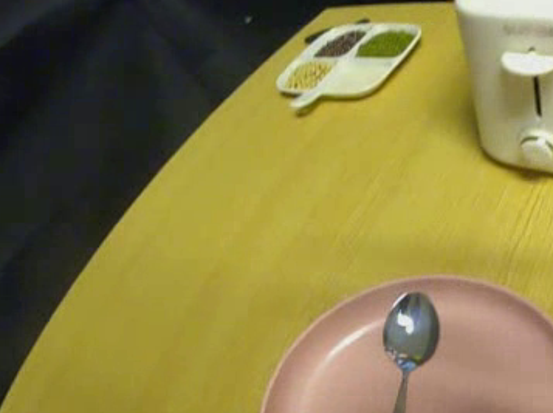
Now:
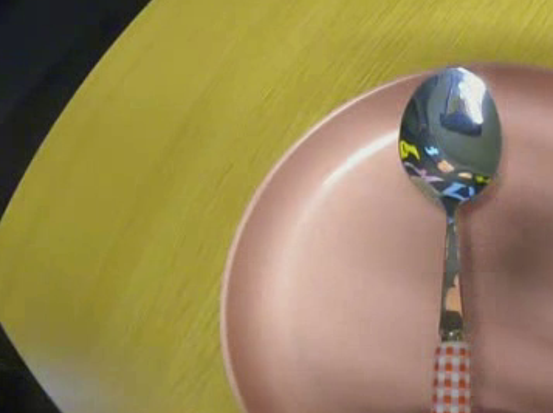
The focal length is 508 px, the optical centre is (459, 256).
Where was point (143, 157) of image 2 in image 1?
[160, 329]
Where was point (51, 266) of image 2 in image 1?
[84, 408]
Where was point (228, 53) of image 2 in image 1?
[221, 251]
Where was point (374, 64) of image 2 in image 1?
[333, 274]
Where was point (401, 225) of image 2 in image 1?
[359, 385]
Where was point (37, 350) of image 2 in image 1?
out of view
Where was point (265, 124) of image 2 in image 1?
[257, 312]
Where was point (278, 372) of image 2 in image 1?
out of view
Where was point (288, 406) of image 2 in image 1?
out of view
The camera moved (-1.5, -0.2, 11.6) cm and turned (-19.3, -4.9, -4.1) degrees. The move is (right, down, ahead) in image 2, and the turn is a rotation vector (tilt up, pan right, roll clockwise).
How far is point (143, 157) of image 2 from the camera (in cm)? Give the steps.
Same point in image 1: (160, 329)
Lens distortion: too large to triangulate
Depth by eye ≈ 28.1 cm
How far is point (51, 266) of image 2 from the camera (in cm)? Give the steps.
Same point in image 1: (84, 408)
Lens distortion: too large to triangulate
Depth by eye ≈ 27.4 cm
